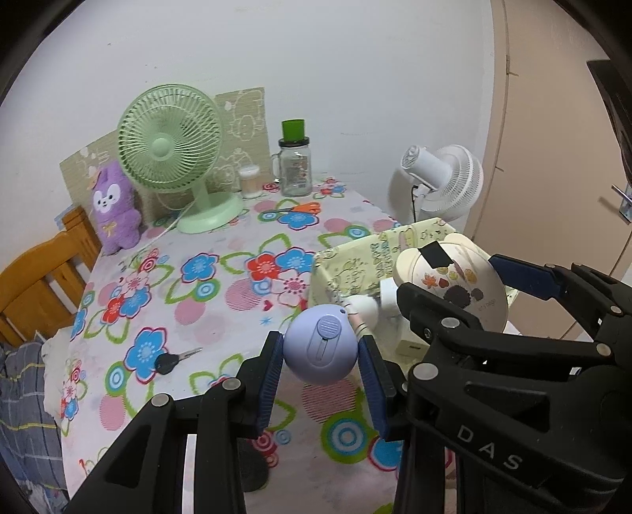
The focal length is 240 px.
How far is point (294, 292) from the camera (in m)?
0.344
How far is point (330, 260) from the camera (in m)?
0.253
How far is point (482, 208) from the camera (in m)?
1.027
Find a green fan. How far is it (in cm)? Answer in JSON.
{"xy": [170, 131], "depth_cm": 29.0}
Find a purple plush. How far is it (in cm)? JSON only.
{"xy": [117, 218], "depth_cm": 41.1}
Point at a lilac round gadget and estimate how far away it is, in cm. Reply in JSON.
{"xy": [319, 341], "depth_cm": 11.7}
